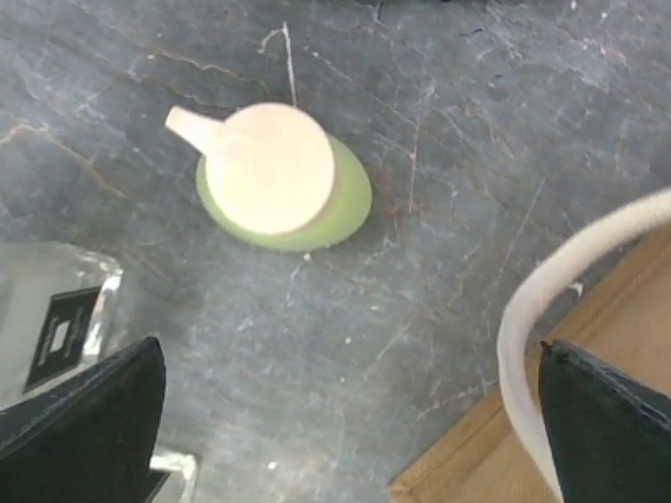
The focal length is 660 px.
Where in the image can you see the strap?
(534, 312)

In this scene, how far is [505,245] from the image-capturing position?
42.6 centimetres

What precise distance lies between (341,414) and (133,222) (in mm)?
183

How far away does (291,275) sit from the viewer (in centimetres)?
42.4

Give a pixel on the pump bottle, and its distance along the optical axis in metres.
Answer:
(284, 175), 0.240 metres

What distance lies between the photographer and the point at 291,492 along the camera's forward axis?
42.5cm

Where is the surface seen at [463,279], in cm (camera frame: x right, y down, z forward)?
(8.4, 1.8, 42.6)

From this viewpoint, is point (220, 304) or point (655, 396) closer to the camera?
point (655, 396)

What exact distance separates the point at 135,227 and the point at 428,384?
215 mm

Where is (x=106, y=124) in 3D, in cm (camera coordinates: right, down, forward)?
(-14.4, -8.0, 42.2)

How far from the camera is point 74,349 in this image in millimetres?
366

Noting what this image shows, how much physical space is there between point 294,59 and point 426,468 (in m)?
0.278

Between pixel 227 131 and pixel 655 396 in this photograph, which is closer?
pixel 655 396

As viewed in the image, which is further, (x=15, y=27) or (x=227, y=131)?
(x=15, y=27)

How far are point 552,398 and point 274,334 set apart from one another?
30.0 centimetres

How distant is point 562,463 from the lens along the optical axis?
13.1 centimetres

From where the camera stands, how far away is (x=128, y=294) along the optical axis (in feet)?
1.388

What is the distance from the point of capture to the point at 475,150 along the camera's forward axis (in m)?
0.426

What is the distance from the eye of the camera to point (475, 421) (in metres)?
0.421
